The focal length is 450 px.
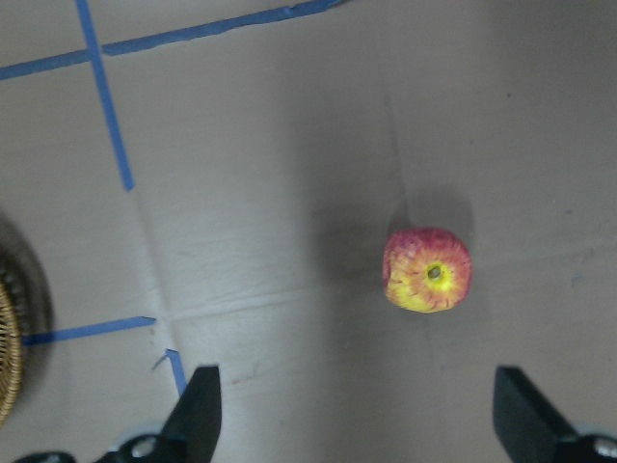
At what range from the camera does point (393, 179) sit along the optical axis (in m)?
0.391

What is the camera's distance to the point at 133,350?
0.428 metres

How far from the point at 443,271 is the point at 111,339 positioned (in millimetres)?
312

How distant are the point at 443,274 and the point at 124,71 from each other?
310 millimetres

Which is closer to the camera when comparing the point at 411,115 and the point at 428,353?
the point at 411,115

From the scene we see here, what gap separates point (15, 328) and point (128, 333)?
91 millimetres

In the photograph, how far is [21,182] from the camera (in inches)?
15.77

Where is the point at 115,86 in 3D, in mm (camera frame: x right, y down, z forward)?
(-171, -123, 382)

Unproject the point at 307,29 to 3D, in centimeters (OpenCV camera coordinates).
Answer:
(-0.8, -16.5, 36.8)

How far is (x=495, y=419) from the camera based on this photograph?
0.136 meters

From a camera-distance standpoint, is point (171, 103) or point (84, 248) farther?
point (84, 248)

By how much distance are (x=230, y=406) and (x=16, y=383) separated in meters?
0.189

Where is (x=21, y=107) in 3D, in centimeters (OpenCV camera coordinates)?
(-25.5, -10.7, 38.7)

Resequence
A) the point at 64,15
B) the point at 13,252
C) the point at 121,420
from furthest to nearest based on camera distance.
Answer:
the point at 121,420
the point at 13,252
the point at 64,15

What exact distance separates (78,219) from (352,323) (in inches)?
10.47

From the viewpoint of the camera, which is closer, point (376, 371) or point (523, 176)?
point (523, 176)

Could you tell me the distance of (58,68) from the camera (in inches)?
14.99

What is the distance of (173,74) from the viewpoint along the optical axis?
1.240 feet

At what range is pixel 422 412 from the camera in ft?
1.416

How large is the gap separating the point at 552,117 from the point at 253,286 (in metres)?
0.298

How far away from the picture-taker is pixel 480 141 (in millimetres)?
383

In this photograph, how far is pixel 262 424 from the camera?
1.440ft

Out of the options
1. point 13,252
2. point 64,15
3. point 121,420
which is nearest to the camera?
point 64,15
